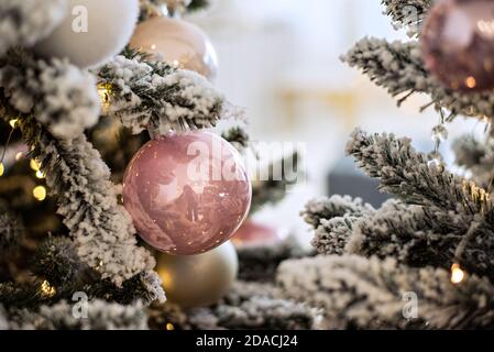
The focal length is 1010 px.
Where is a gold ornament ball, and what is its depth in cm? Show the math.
Location: (177, 44)
Opposite edges: (136, 26), (217, 62)
Size in pixels = √((217 - 136)² + (62 - 26)²) = 89 px
Actual size ≈ 6.8 cm
Depth = focal length · actual size / size in pixels = 1010 · 6.8 / 89 = 77.2 cm
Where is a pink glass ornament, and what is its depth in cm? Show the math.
Location: (187, 193)
Opposite edges: (125, 207), (248, 177)
Size in pixels = √((248 - 125)² + (207 - 177)²) = 127 px
Actual size ≈ 8.2 cm
Depth = focal length · actual size / size in pixels = 1010 · 8.2 / 127 = 65.2 cm
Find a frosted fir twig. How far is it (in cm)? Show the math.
Location: (78, 322)
Opposite edges: (9, 319), (146, 316)
Size in pixels = √((146 - 9)² + (319 - 316)²) = 137 px
Actual size ≈ 7.9 cm
Depth = focal length · actual size / size in pixels = 1010 · 7.9 / 137 = 58.2 cm
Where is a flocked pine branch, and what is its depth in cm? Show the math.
Location: (240, 312)
Opposite edges: (150, 315), (317, 310)
Size in pixels = √((317 - 150)² + (315 - 310)²) = 167 px
Actual size ≈ 13.9 cm
Depth = focal length · actual size / size in pixels = 1010 · 13.9 / 167 = 84.1 cm
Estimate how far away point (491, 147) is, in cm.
75.6
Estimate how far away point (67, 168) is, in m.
0.626
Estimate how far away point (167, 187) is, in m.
0.654
